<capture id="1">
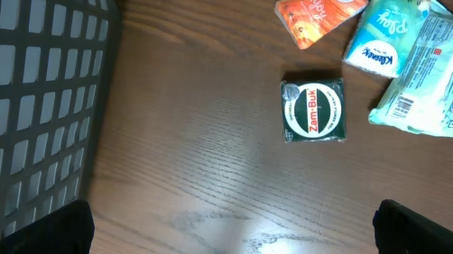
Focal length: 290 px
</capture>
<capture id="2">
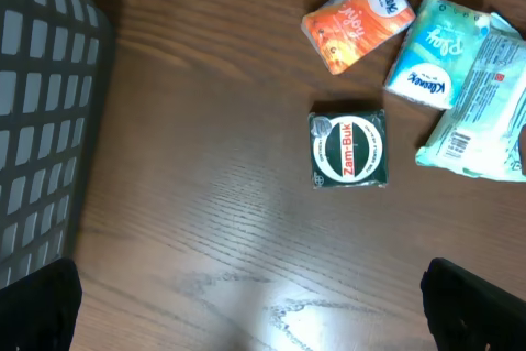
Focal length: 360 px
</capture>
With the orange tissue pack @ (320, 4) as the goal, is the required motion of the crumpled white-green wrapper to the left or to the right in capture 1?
left
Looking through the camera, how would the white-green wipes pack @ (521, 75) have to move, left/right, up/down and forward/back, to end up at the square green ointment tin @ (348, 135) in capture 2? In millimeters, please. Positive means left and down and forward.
(114, 41, 40)
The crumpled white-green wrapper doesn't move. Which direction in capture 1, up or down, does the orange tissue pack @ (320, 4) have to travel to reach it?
down
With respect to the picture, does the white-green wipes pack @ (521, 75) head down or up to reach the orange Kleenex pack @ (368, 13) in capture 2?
up
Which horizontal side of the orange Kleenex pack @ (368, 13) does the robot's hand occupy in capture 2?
left
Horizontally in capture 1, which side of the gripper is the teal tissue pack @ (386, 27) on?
right
